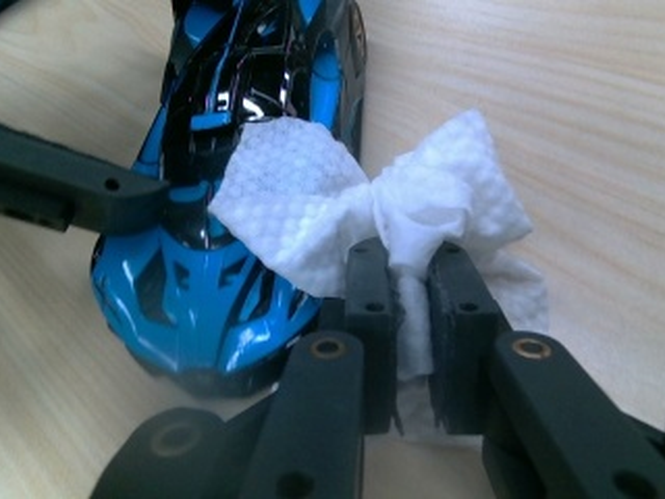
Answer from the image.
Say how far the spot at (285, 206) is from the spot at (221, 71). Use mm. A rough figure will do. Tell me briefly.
Roughly 59 mm.
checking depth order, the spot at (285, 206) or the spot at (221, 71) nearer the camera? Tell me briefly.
Looks like the spot at (285, 206).
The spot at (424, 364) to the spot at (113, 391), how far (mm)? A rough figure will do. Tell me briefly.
Close to 97 mm.
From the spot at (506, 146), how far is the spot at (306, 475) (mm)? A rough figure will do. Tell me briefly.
About 117 mm.
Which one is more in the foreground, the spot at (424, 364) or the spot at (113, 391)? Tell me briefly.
Going with the spot at (424, 364).
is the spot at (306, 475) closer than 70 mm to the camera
yes
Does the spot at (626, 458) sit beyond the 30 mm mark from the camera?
yes
